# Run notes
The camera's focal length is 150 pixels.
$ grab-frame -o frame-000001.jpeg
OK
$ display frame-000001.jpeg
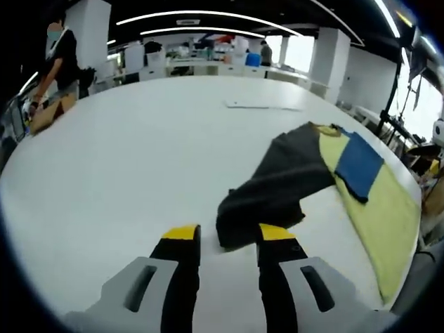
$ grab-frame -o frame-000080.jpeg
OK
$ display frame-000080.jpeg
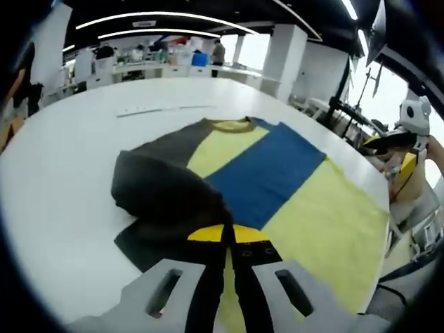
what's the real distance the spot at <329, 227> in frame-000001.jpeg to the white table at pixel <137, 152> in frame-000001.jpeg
299 millimeters

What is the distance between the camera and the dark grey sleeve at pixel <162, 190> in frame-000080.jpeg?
117 millimeters

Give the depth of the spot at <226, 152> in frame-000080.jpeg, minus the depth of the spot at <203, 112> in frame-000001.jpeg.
-111 millimeters

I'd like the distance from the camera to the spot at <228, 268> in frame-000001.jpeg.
109 millimeters

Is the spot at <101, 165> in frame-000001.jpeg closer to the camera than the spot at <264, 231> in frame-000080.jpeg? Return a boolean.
false

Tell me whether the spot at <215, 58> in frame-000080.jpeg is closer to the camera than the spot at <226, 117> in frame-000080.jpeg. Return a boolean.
false

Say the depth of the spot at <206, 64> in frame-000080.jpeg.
2123 millimeters

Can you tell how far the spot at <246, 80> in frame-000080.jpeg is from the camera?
2568 millimeters

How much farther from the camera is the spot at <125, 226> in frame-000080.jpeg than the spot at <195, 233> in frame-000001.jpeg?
24 millimeters

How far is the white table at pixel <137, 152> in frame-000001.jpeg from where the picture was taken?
218 millimeters

